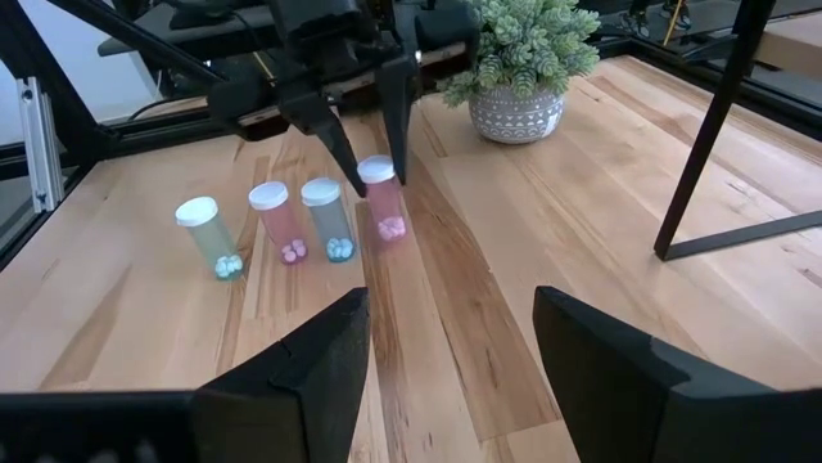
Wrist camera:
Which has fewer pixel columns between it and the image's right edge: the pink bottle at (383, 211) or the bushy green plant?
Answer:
the bushy green plant
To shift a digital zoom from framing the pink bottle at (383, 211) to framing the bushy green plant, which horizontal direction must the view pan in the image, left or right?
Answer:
right
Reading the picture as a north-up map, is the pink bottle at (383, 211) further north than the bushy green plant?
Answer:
no
